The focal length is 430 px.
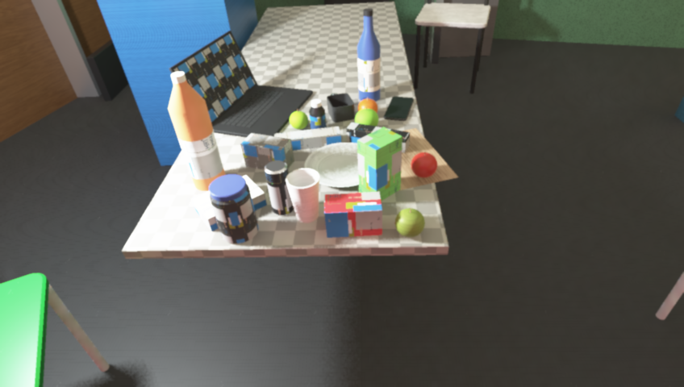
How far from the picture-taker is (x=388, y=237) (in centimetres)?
97.5

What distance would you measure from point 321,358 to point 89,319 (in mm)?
897

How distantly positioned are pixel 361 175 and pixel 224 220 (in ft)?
1.137

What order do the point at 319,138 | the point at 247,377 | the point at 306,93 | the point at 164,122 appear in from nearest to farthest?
1. the point at 319,138
2. the point at 247,377
3. the point at 306,93
4. the point at 164,122

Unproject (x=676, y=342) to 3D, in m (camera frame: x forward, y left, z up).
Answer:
(1.401, -1.094, -0.487)

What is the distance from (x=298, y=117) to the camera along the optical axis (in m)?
1.346

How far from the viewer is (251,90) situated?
63.28 inches

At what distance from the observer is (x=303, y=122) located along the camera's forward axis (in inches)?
53.23

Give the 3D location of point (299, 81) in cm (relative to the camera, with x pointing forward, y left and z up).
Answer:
(168.1, 16.6, 44.2)

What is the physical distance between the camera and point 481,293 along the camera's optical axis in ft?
5.238

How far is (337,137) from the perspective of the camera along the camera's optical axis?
4.191ft

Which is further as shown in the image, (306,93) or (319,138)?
(306,93)

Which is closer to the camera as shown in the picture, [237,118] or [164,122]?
[237,118]

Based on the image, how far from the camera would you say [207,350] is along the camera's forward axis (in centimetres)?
147.2

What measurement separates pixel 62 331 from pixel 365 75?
1.430 m

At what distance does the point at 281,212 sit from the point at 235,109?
0.609m

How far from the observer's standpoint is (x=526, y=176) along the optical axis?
7.012 ft
